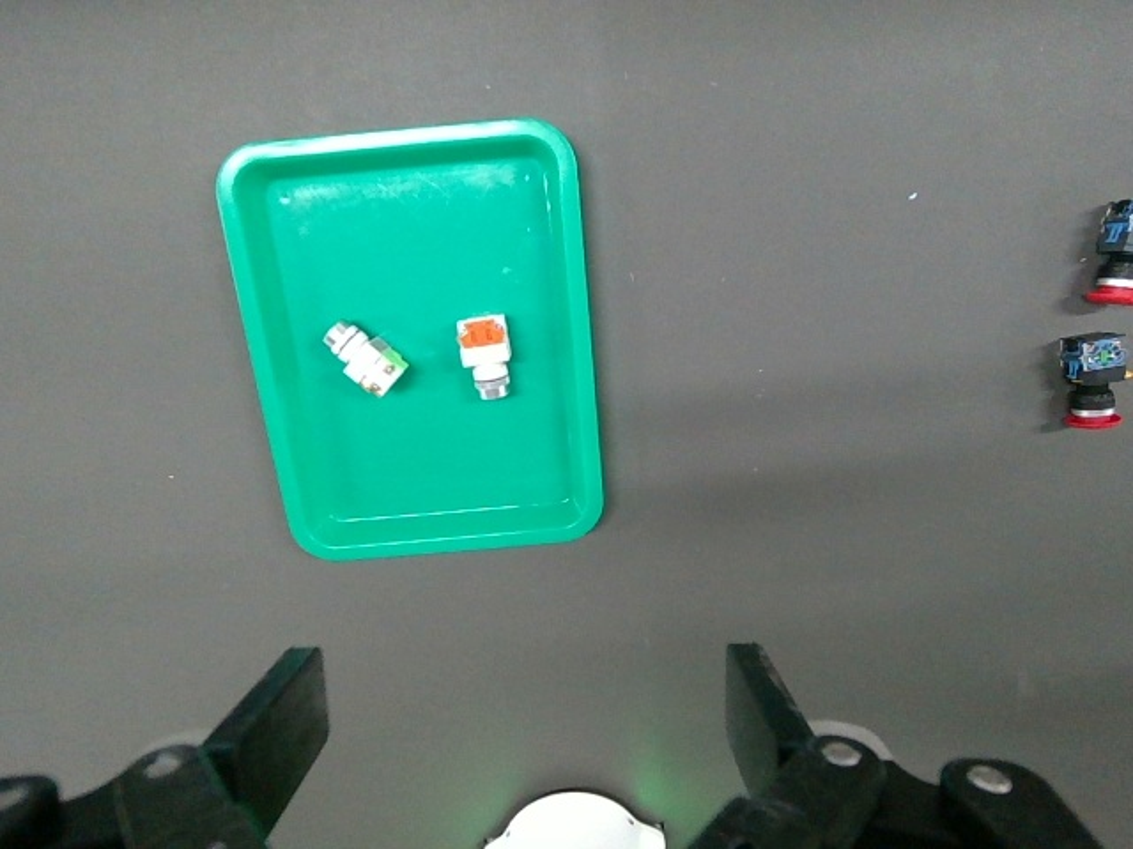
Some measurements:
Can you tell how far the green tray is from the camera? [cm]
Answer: It's 53.3 cm away.
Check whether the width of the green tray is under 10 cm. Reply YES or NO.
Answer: NO
